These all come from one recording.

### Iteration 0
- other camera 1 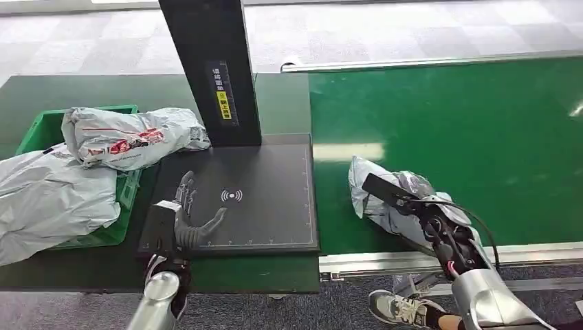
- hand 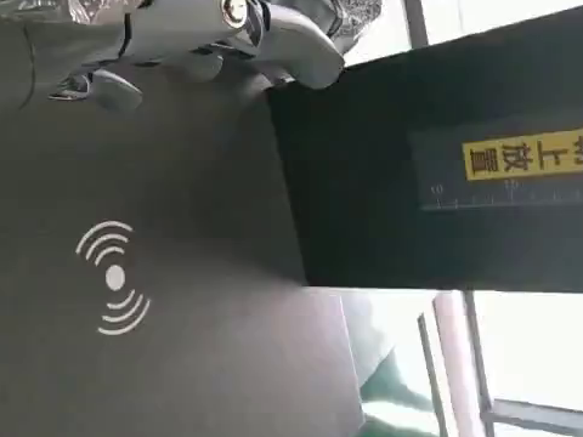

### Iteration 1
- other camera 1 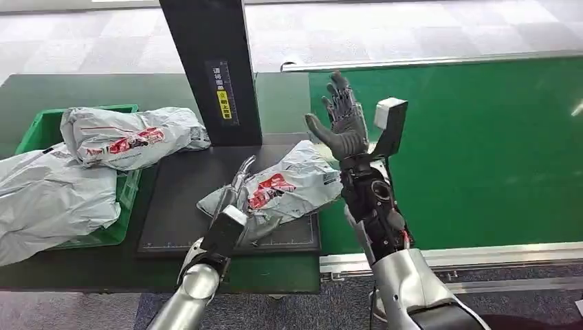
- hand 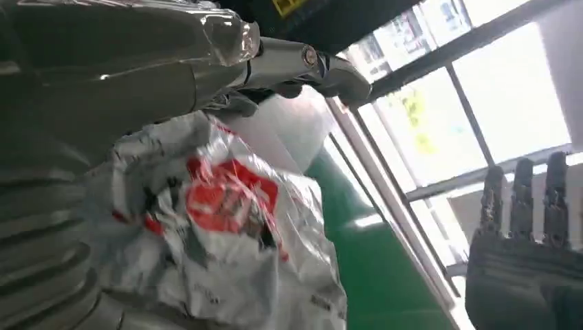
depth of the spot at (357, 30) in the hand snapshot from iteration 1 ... 31.6 cm.
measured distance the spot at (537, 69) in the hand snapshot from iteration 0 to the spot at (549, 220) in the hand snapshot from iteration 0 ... 8.0 cm.
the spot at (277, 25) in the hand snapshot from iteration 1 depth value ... 34.1 cm.
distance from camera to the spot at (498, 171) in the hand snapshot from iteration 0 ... 31.4 cm.
